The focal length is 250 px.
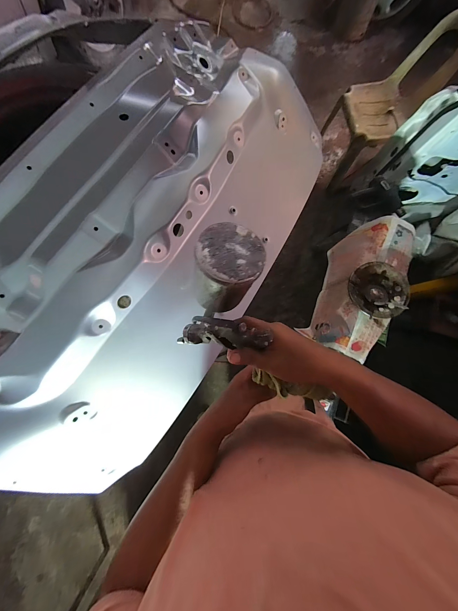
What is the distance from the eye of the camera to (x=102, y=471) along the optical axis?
0.593 metres

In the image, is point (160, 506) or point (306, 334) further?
point (306, 334)

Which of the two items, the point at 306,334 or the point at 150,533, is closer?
the point at 150,533

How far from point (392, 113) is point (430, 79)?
201 millimetres

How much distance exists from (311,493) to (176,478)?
8.17 inches

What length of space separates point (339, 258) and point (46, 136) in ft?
3.518

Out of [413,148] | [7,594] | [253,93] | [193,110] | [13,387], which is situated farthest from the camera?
[7,594]

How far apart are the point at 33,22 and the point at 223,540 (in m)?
1.484

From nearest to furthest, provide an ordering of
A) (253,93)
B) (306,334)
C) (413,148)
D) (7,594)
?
(253,93)
(306,334)
(413,148)
(7,594)

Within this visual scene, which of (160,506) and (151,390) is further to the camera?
(151,390)

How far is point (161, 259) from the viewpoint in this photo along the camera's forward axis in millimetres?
547

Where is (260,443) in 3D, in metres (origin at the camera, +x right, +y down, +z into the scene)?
(0.050, 0.213, 0.397)

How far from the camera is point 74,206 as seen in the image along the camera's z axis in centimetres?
48.6

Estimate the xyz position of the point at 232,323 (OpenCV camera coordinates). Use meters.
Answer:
(0.005, 0.020, 0.316)

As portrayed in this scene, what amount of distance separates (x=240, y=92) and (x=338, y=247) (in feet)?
2.432

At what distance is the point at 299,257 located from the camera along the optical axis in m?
1.425

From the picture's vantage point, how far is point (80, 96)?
1.709 feet

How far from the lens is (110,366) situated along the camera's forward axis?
0.554 metres

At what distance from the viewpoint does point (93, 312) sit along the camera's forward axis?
0.493 meters

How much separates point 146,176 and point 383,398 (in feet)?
1.956

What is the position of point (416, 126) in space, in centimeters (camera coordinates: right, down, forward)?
(90.5, -87.1, 113.3)

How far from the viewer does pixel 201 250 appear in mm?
262

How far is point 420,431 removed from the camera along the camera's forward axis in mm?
325
